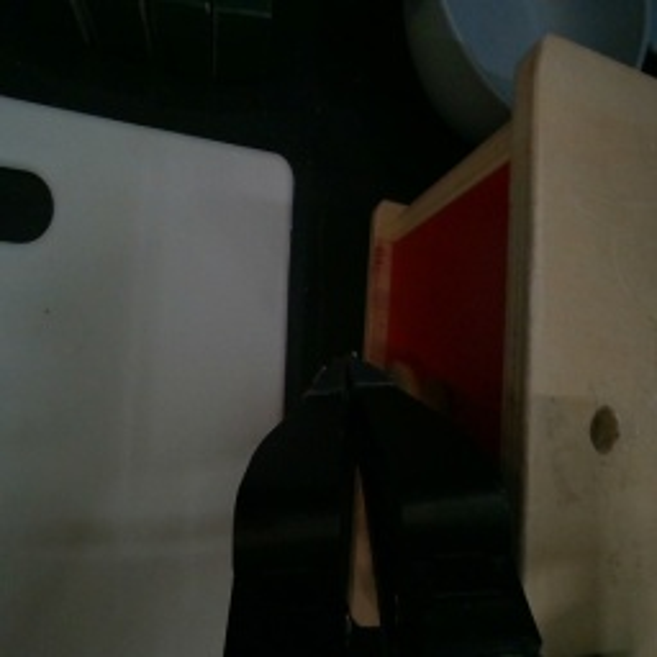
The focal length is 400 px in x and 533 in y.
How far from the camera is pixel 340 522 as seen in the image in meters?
0.07

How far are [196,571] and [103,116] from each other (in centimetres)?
15.6

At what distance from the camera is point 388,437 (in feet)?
0.29

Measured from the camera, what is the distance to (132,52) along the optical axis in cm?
17.8

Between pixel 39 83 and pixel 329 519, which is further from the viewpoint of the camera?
pixel 39 83

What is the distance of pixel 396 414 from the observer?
0.10 meters

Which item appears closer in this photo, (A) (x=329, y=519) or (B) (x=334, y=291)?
(A) (x=329, y=519)

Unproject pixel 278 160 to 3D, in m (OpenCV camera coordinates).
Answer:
(-0.023, -0.062, 0.198)

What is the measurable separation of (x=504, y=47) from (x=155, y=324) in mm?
230

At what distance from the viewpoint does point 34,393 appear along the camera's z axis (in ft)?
0.53

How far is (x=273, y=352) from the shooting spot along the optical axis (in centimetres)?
19.1

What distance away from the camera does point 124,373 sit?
172 millimetres

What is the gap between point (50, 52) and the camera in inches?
6.77

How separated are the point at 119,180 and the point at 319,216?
0.09 metres

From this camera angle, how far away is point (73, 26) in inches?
6.71

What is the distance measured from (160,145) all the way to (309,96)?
0.08 metres

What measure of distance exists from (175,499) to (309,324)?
84 mm

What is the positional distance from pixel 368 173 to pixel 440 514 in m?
0.17

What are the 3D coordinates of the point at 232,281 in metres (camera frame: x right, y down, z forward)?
(-0.044, -0.017, 0.188)

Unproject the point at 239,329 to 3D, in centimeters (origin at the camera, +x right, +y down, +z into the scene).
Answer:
(-4.0, 0.0, 18.8)

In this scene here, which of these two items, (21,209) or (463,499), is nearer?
(463,499)
